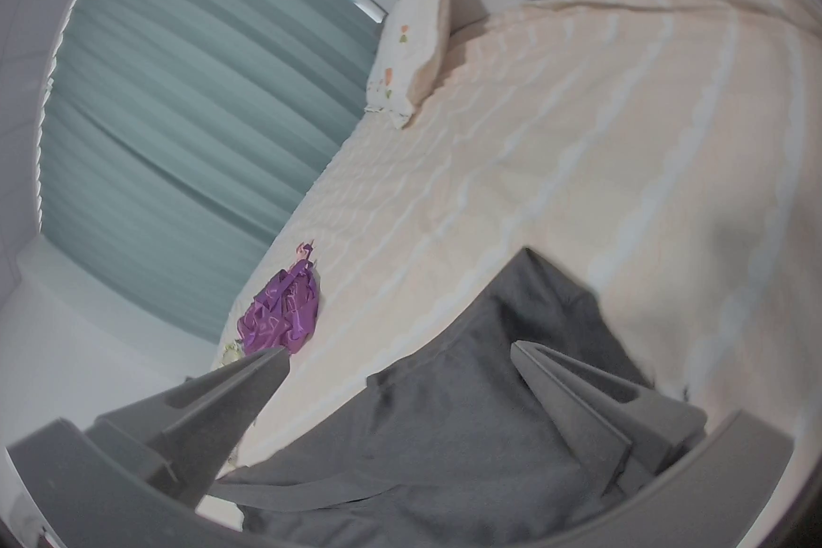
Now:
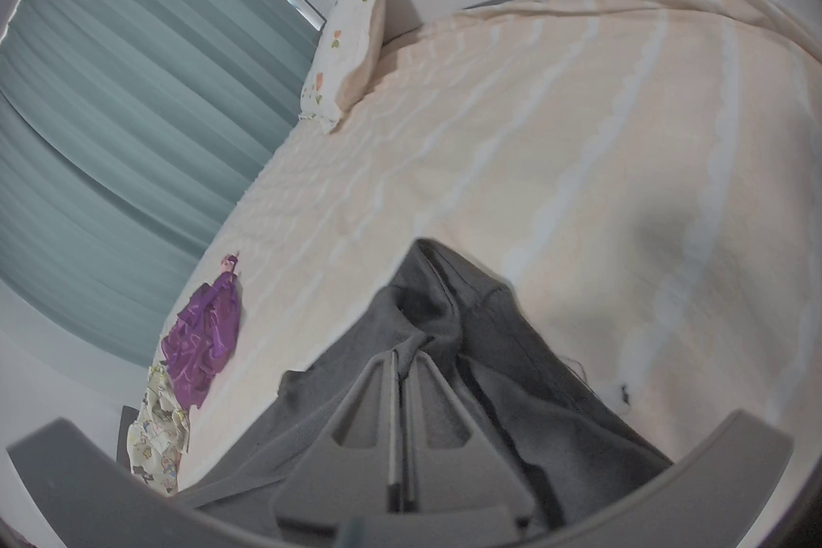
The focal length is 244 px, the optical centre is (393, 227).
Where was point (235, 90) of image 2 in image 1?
[299, 85]
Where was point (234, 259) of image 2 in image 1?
[309, 247]
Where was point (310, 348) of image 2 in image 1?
[394, 337]
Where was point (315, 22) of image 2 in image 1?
[374, 15]
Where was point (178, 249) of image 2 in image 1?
[248, 235]
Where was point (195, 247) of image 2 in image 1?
[264, 234]
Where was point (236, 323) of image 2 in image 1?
[315, 309]
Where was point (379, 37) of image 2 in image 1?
[447, 30]
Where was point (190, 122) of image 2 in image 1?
[258, 118]
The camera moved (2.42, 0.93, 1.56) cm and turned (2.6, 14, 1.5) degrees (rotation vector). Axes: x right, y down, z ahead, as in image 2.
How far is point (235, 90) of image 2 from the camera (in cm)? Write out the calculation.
In image 1: (299, 85)
Lens distortion: too large to triangulate
Estimated depth ≈ 111.9 cm
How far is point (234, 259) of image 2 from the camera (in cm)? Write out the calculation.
In image 1: (309, 247)
Lens distortion: too large to triangulate
Estimated depth ≈ 50.4 cm
